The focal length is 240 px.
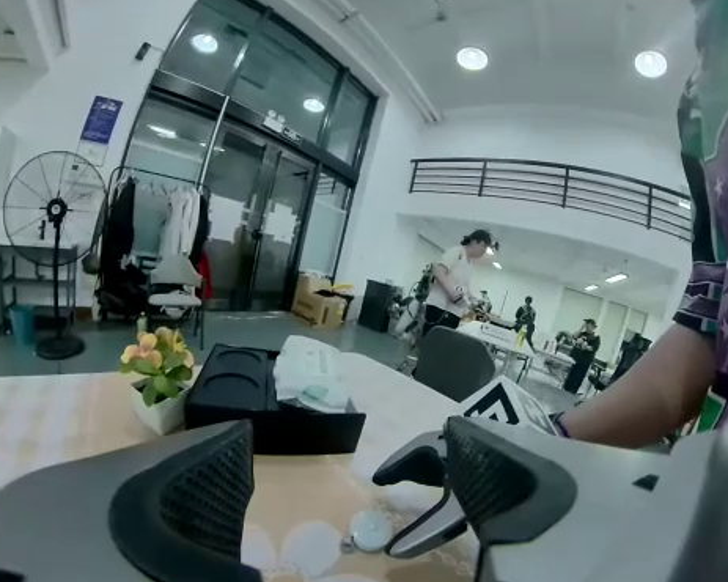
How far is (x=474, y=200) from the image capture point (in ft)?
14.978

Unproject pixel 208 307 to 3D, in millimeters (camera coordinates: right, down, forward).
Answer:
(-2175, 208, 2962)

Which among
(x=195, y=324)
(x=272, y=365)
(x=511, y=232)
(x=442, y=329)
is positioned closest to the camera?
(x=272, y=365)

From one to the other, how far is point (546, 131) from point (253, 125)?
5424 mm

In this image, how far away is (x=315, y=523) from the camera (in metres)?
0.198

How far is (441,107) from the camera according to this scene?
512.0 centimetres

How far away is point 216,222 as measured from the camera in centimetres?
278.3

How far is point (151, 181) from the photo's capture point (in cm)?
186.5

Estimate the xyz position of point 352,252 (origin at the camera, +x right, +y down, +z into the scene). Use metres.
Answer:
(-0.209, -0.745, 4.562)

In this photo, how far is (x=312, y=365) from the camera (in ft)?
1.210

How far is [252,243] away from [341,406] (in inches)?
136.41

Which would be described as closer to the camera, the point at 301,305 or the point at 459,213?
the point at 301,305

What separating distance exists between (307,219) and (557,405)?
4.898 meters

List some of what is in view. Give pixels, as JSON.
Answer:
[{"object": "tape measure", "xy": [368, 532]}]

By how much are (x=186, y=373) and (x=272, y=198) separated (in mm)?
3612

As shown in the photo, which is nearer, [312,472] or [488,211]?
[312,472]

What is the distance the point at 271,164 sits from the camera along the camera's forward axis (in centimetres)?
315.7

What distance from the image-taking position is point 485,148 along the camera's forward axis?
4.480m
